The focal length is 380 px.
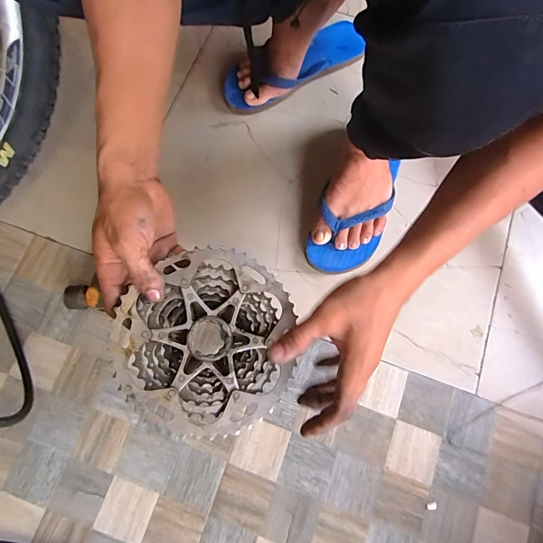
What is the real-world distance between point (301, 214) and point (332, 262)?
0.313ft

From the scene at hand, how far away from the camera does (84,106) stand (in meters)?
0.66

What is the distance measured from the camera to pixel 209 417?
0.36 metres

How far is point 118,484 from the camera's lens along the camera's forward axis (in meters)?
0.50

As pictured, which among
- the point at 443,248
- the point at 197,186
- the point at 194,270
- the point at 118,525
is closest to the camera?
the point at 443,248

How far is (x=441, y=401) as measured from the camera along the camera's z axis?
53.4 centimetres

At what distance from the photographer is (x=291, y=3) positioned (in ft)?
1.79

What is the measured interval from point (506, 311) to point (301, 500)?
40.7cm

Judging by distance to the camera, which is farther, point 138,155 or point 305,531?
point 305,531

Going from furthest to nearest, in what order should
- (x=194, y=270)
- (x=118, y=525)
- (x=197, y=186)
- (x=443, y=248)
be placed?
(x=197, y=186) → (x=118, y=525) → (x=194, y=270) → (x=443, y=248)

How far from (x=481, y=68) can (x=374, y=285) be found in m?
0.18

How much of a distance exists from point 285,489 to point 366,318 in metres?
0.31

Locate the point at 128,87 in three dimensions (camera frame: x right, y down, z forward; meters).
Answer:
(-0.130, -0.167, 0.346)

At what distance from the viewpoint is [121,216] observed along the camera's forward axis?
0.33 m

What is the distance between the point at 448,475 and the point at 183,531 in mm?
355

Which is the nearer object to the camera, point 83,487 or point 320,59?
point 83,487

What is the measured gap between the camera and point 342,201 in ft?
1.85

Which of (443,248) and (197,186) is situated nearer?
(443,248)

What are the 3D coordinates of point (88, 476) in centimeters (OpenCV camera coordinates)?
(-24.0, 27.0, 49.9)

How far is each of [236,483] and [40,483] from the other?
0.26m

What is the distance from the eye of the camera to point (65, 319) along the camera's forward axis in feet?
1.83

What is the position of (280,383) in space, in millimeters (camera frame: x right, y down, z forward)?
(9, 111, 376)

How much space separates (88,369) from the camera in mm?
539
